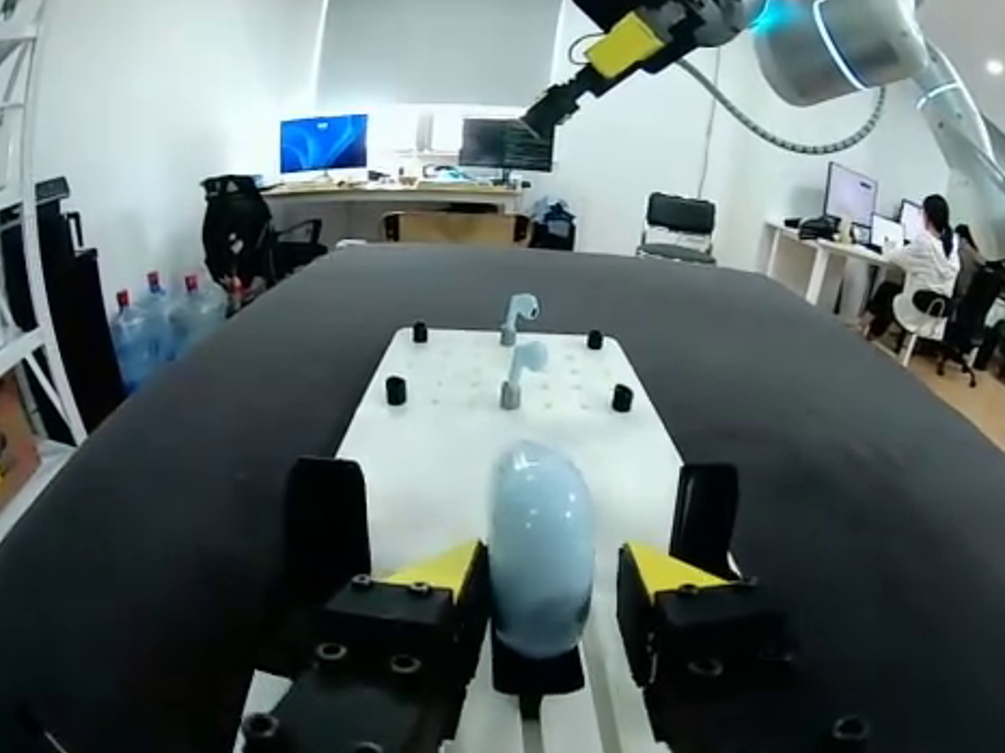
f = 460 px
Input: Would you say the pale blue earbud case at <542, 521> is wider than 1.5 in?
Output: no
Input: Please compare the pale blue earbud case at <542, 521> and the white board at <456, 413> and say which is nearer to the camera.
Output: the pale blue earbud case
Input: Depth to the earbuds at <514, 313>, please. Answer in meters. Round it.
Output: 0.29 m
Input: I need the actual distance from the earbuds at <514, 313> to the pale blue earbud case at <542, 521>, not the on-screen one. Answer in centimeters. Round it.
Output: 21 cm
